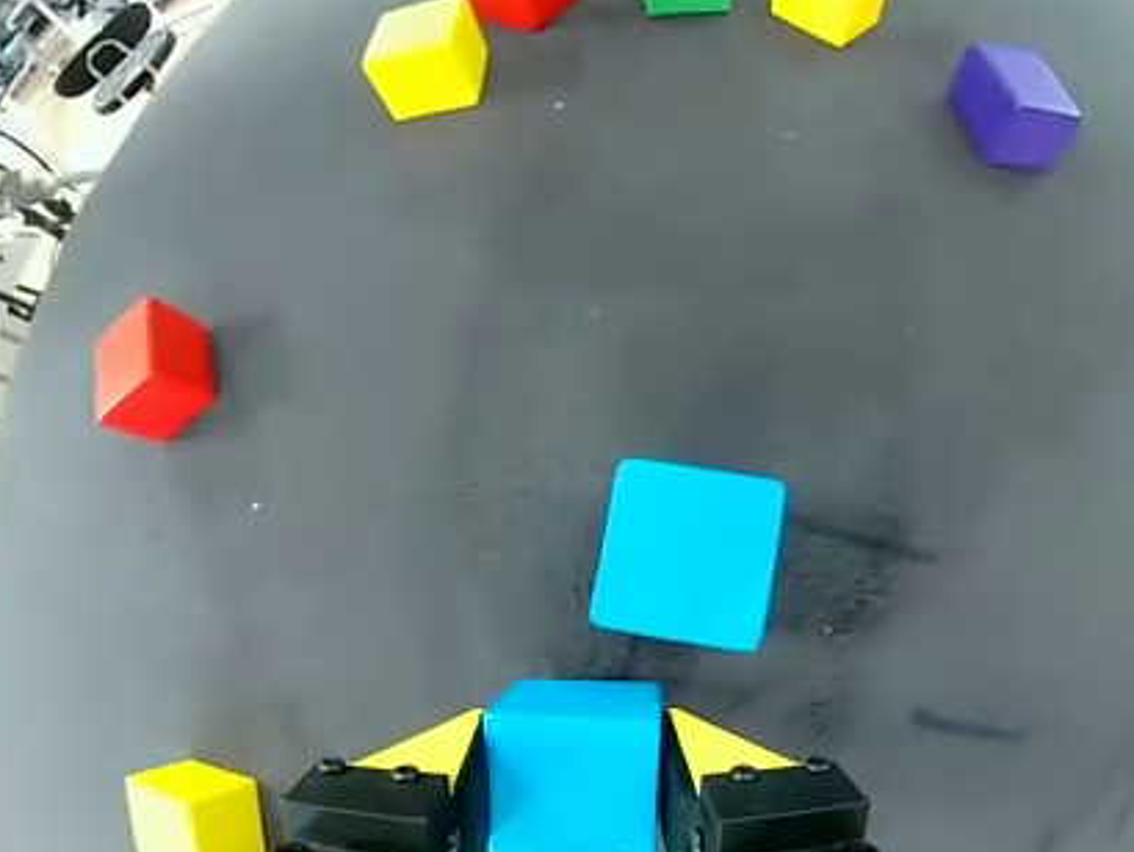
To set a cup at the far left of the pair in the image, next to which object should it go, the blue cube @ (x=692, y=538) or the purple cube @ (x=1016, y=112)? -> the blue cube
To swap the purple cube @ (x=1016, y=112) and the yellow cube @ (x=427, y=48), which way should someone at the camera slide the purple cube @ (x=1016, y=112), left or right? -> left
Using only one horizontal arrow key, which one, left or right, walks a crosshair from the blue cube @ (x=692, y=538) onto the yellow cube @ (x=427, y=48)? -> left
Viewed upside down, would the blue cube @ (x=692, y=538) look higher in the photo than the yellow cube @ (x=427, y=48)? -> yes
